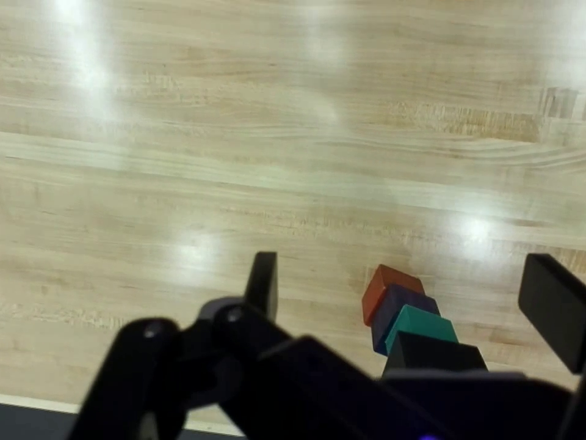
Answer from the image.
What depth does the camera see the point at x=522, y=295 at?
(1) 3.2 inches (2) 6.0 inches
(2)
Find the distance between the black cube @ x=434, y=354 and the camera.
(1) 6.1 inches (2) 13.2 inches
(2)
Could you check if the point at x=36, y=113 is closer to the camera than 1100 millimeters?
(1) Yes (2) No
(1)
